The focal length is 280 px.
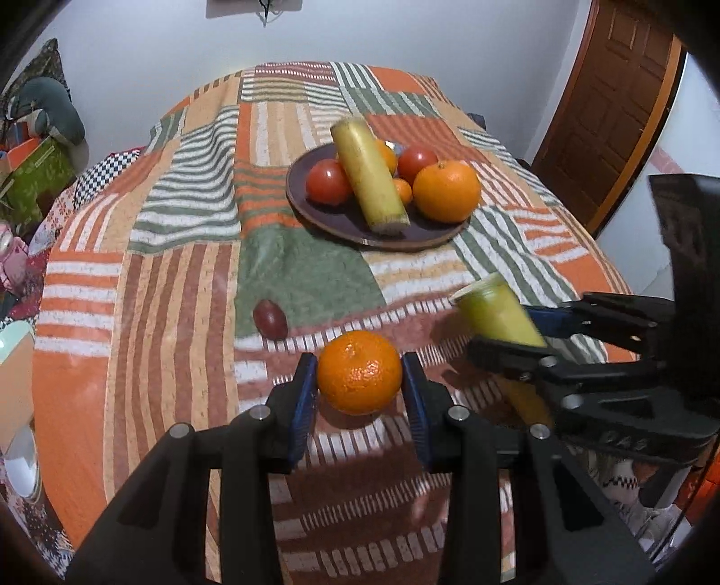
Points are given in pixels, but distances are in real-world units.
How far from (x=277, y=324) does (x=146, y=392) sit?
0.343 feet

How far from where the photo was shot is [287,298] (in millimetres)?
190

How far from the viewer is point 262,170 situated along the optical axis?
0.279 metres

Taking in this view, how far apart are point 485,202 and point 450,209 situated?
9.8cm

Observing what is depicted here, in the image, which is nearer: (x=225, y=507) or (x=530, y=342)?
(x=225, y=507)

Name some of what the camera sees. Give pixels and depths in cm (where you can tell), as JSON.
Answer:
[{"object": "dark plate", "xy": [342, 223], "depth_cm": 24.2}, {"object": "striped patchwork cloth", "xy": [180, 279], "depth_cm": 18.6}, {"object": "wooden door", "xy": [621, 90]}]

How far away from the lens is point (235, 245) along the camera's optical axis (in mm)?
222

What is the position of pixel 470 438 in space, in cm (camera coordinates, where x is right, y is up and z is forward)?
(3.0, -4.0, 6.4)

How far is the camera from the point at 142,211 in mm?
210

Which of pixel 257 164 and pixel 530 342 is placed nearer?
pixel 530 342

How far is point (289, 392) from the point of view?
0.089 metres

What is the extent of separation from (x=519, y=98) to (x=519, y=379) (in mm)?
2116

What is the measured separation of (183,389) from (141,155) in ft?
1.477

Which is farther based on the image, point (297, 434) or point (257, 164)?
point (257, 164)

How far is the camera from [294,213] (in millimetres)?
242

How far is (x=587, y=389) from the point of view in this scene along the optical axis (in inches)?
3.09

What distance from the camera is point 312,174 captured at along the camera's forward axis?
23.2 centimetres

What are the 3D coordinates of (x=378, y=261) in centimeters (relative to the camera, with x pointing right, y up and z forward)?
(1.4, 2.3, 21.9)
